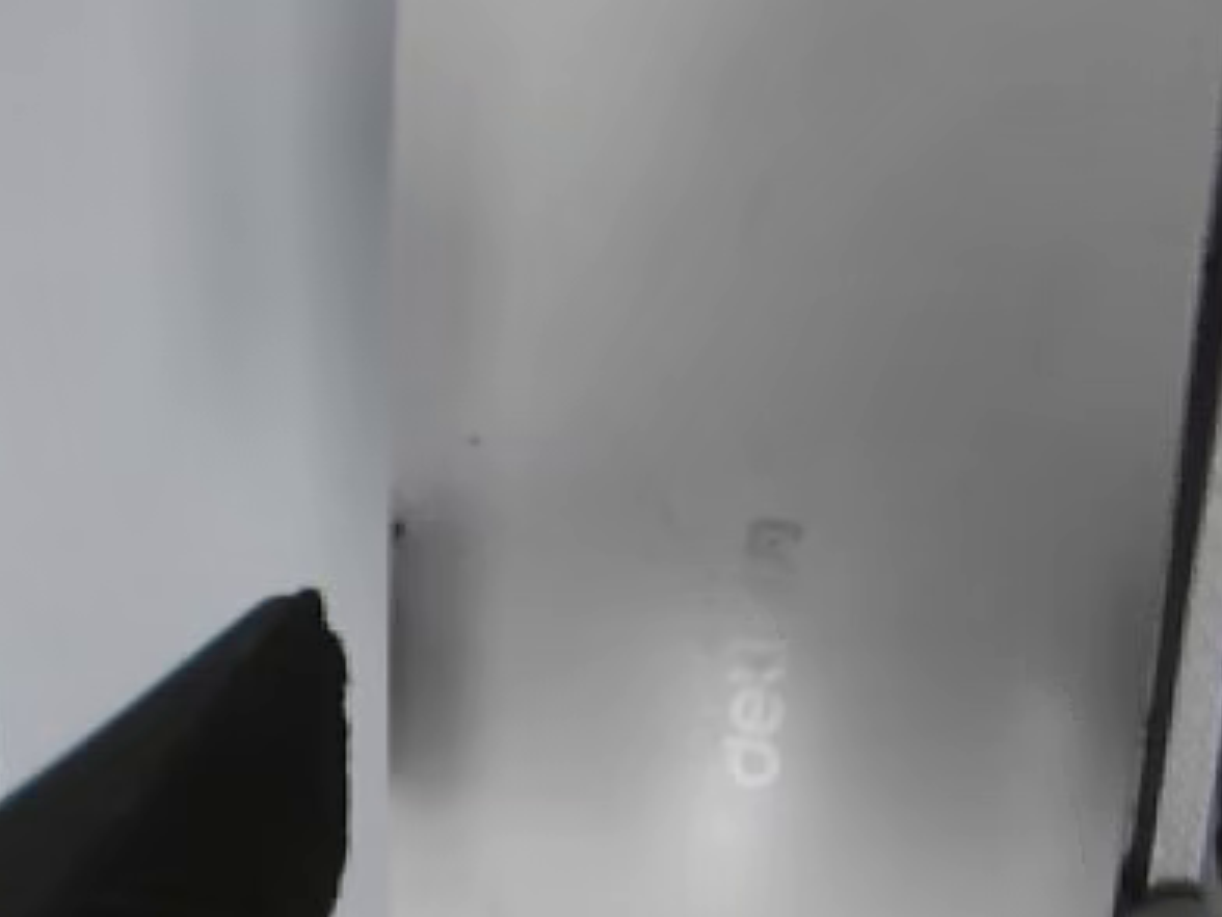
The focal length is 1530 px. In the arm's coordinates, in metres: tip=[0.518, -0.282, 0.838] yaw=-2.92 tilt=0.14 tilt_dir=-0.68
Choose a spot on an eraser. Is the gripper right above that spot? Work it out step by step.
Eraser: pixel (805, 519)
Where the gripper would land: (783, 647)
Offset right in the image ~ 0.002 m
Offset up in the image ~ 0.011 m
Image right, in the arm's axes = (cos(yaw), sin(yaw)) = (cos(-2.92), sin(-2.92)) = (-0.976, -0.220)
Image up, in the arm's axes = (-sin(yaw), cos(yaw)) = (0.220, -0.976)
Move = offset right * image right + offset up * image up = 0.002 * (-0.976, -0.220) + 0.011 * (0.220, -0.976) = (0.000, -0.011) m
Goal = tip + move = (0.518, -0.282) + (0.000, -0.011) = (0.518, -0.293) m
Distance to move = sqrt(0.000**2 + (-0.011)**2) = 0.011 m
Lined up (within 0.02 m)? 0.011 < 0.02, so yes
